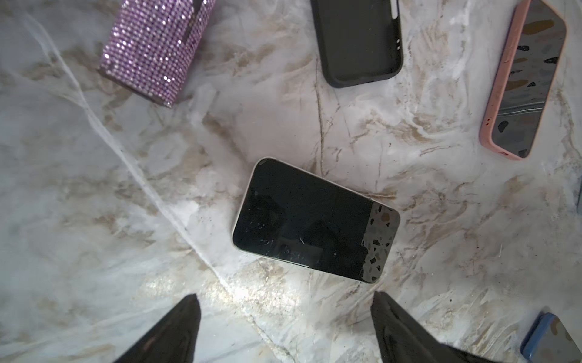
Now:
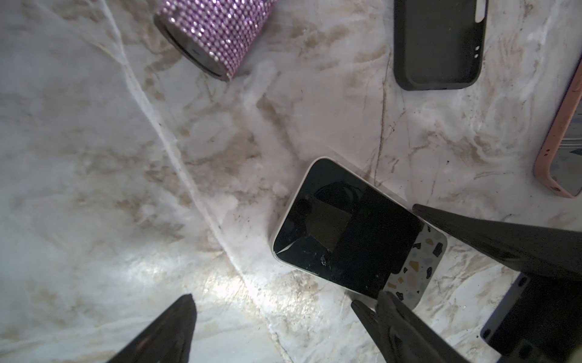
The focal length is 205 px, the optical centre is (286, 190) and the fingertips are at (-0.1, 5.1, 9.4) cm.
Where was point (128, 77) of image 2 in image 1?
[90, 117]
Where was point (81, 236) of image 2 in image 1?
[69, 250]
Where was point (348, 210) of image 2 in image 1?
[298, 200]
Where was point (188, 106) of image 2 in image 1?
[144, 132]
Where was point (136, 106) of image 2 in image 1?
[100, 138]
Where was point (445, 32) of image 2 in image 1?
[364, 32]
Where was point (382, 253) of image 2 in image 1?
[339, 234]
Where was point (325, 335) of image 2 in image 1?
[298, 313]
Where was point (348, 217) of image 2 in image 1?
[299, 206]
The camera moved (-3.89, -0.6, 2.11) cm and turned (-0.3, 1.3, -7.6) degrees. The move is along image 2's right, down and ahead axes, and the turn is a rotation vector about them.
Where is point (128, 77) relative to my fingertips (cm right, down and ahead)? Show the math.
Match in image 1: (90, 117)
Lens distortion: small
Without the rotation = (90, 117) rotated by (0.3, -1.3, 7.6) degrees = (92, 88)
Parallax in x = 92 − 128 = -36 px
Pixels from centre = 92 − 286 = -194 px
Depth = (focal length × move right − pixels from centre × move ahead) / parallax = (205 × (-3.89) − (-194) × 2.11) / (-36) = (-797.45 − (-409.34)) / (-36) = -388.11 / (-36) = 10.8 cm
Right of the camera ≈ -8.3 cm
Down from the camera ≈ -5.6 cm
Offset = (right, down, depth) − fingertips = (-8.3, -5.6, 10.8) − (-0.1, 5.1, 9.4) = (-8.2, -10.7, 1.4) cm
Between the fingers? no
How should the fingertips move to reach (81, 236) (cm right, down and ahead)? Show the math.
Match in image 1: (69, 250)
Lens distortion: small
Without the rotation = (69, 250) rotated by (0.3, -1.3, 7.6) degrees = (53, 220)
Parallax in x = 53 − 81 = -28 px
Pixels from centre = 53 − 286 = -233 px
Depth = (focal length × move right − pixels from centre × move ahead) / parallax = (205 × (-3.89) − (-233) × 2.11) / (-28) = (-797.45 − (-491.63)) / (-28) = -305.82 / (-28) = 10.9 cm
Right of the camera ≈ -11.0 cm
Down from the camera ≈ 2.3 cm
Offset = (right, down, depth) − fingertips = (-11.0, 2.3, 10.9) − (-0.1, 5.1, 9.4) = (-10.9, -2.8, 1.5) cm
Between the fingers? no
